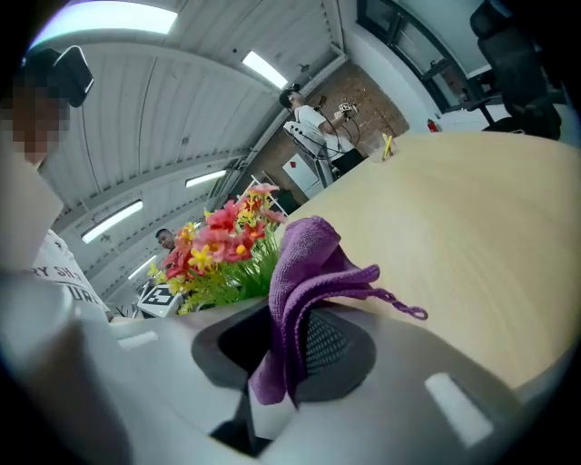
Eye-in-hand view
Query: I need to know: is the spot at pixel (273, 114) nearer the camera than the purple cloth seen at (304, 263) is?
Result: no
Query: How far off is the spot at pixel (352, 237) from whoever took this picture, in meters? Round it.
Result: 0.27
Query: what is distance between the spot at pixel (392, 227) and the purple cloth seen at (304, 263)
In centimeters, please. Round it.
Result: 21
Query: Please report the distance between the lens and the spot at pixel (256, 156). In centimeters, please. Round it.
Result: 424
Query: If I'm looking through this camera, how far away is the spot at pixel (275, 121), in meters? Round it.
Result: 3.07
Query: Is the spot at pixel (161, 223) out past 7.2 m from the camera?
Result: no
